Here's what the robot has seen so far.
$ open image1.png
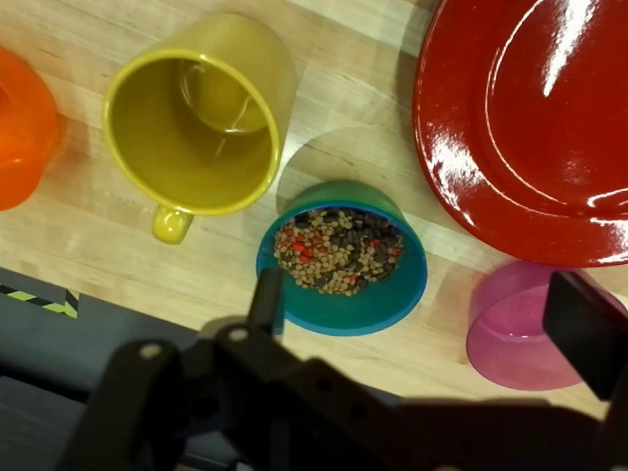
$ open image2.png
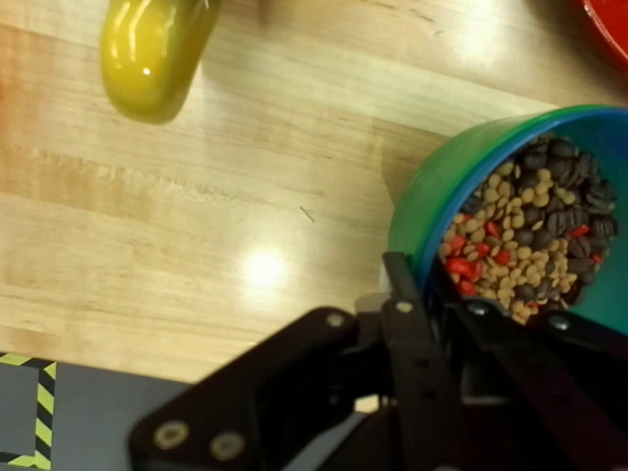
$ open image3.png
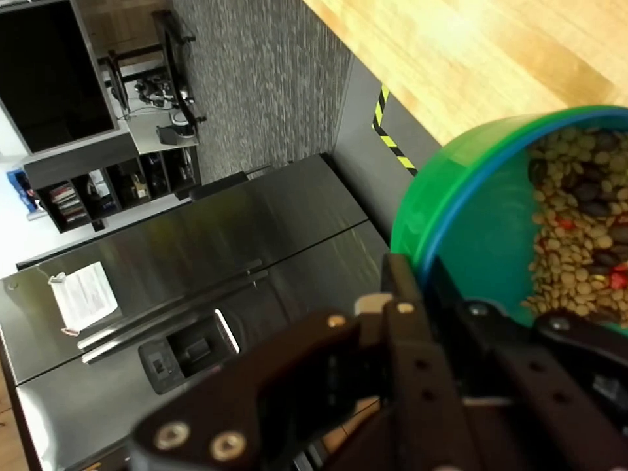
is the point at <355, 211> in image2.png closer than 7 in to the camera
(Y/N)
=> N
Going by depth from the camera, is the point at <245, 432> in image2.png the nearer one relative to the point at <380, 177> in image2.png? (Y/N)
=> Y
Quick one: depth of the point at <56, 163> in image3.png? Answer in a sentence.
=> The distance from the camera to the point at <56, 163> in image3.png is 174.8 in.
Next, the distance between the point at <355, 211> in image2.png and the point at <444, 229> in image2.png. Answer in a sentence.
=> The distance separating the point at <355, 211> in image2.png and the point at <444, 229> in image2.png is roughly 4.1 in.
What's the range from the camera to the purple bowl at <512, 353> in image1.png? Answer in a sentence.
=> The estimated depth of the purple bowl at <512, 353> in image1.png from the camera is 16.7 in.
